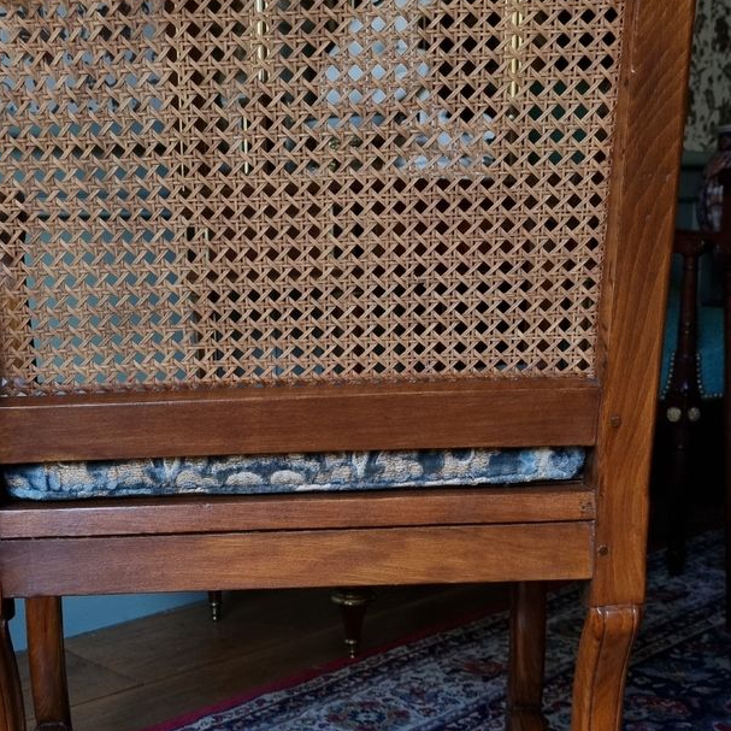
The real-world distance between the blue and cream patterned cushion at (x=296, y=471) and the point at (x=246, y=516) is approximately 5 centimetres.
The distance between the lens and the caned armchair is 108 centimetres.
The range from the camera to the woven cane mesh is 105 centimetres.
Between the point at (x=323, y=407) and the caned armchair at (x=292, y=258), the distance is 11 centimetres.
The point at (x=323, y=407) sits 108 centimetres from the camera.
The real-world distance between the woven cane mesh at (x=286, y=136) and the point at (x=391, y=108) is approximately 7 centimetres.
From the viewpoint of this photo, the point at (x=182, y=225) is 107 centimetres away.
